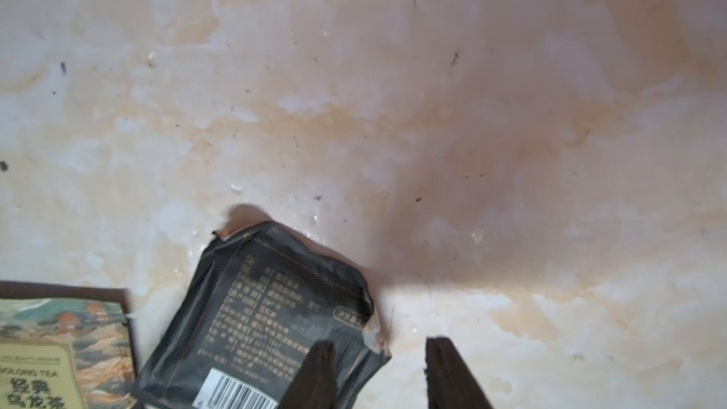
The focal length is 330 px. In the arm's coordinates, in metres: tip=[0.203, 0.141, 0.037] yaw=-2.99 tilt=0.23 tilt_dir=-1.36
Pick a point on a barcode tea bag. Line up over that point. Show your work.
Barcode tea bag: at (261, 336)
Spot straight below the gripper: (380, 301)
Error right in the picture ≈ -0.045 m
Error up in the picture ≈ -0.011 m
Picture right, in the arm's axes = (cos(yaw), sin(yaw)) = (cos(-2.99), sin(-2.99)) = (-0.989, -0.151)
Picture up, in the arm's axes = (-sin(yaw), cos(yaw)) = (0.151, -0.989)
Move = error right × picture right + error up × picture up = -0.045 × (-0.989, -0.151) + (-0.011) × (0.151, -0.989) = (0.043, 0.018) m
Target = tip + move = (0.203, 0.141) + (0.043, 0.018) = (0.246, 0.159) m
Distance to move = √(0.043² + 0.018²) = 0.047 m
Already lined up (within 0.02 m)? 0.047 ≥ 0.02, so no
